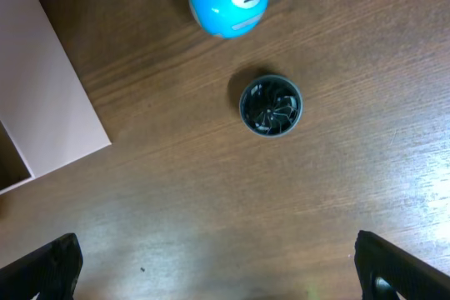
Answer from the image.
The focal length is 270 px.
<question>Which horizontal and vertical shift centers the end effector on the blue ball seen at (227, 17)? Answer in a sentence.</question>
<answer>Adjust 0.4 inches to the right and 3.0 inches up.</answer>
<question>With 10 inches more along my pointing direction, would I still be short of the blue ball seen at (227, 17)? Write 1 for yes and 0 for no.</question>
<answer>0</answer>
